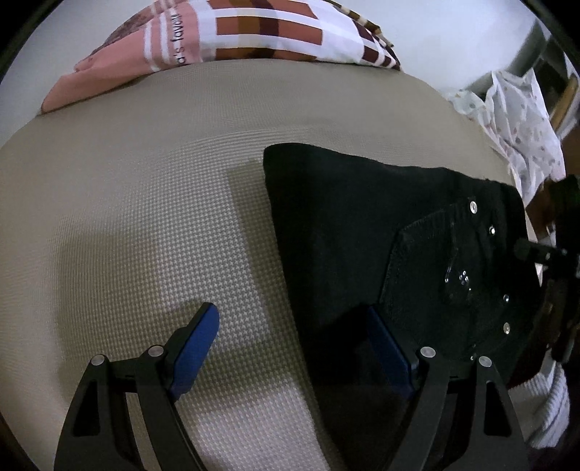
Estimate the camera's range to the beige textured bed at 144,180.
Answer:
About 14.4 cm from the camera.
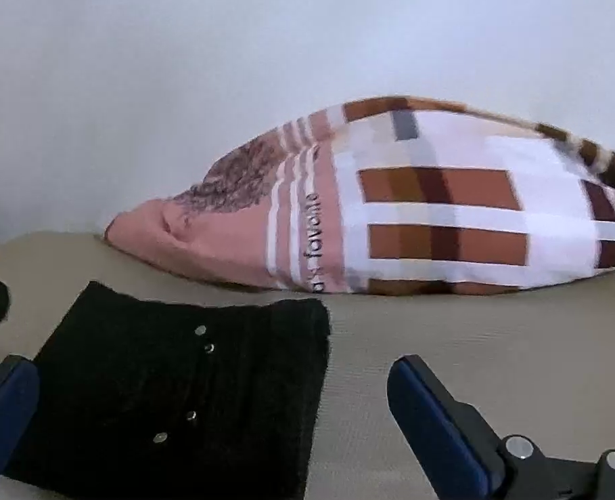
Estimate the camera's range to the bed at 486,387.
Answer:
About 30.6 cm from the camera.
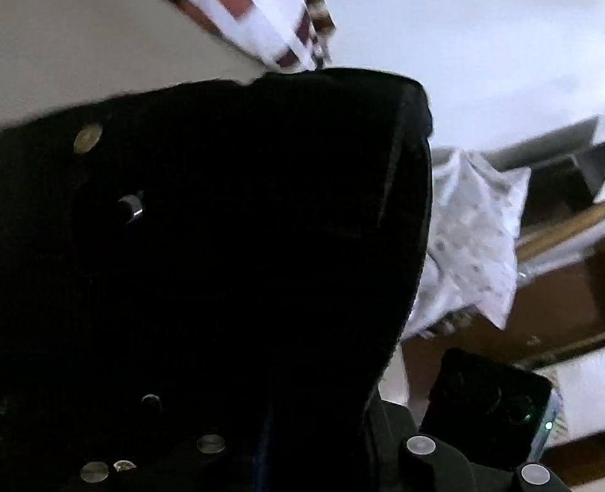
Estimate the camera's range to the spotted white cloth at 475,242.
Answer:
About 116.2 cm from the camera.
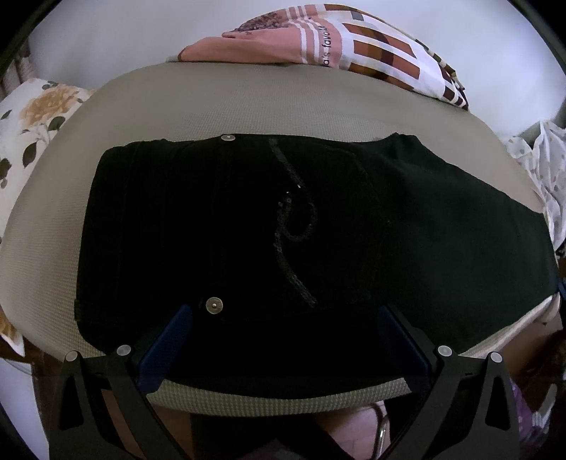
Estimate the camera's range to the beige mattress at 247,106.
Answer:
About 24.0 cm from the camera.
